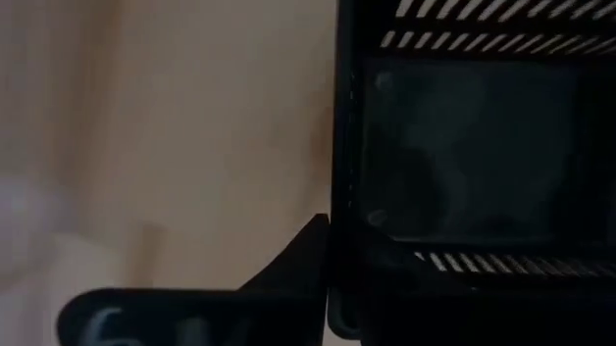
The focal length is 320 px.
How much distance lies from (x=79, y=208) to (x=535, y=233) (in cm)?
25.1

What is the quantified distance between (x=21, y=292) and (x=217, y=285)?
134 millimetres

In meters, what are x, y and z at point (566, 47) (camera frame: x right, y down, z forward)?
(0.111, -0.054, 0.134)

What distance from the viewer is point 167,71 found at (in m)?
0.16

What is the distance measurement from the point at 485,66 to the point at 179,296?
0.15 metres

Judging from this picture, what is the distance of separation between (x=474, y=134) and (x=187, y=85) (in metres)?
0.14

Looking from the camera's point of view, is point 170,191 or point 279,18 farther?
point 170,191

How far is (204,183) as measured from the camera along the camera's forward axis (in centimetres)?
17.4

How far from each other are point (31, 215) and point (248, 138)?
0.472 feet

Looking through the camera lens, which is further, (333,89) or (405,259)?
(333,89)

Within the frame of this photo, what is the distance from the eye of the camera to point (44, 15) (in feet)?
0.52

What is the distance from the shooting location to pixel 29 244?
0.20 m

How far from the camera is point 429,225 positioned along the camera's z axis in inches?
6.32

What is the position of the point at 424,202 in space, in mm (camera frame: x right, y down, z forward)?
(58, 15, 158)

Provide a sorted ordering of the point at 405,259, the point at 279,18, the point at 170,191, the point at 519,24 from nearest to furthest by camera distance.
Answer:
the point at 405,259 < the point at 519,24 < the point at 279,18 < the point at 170,191

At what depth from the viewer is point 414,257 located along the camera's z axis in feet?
0.24

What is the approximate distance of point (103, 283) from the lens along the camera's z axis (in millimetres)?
198

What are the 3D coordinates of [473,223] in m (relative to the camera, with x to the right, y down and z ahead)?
(0.084, 0.026, 0.159)

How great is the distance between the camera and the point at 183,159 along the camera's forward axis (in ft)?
0.56

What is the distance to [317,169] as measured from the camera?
165 mm

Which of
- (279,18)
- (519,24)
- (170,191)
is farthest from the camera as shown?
(170,191)

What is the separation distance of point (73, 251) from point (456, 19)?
242 millimetres

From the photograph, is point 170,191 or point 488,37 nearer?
point 488,37
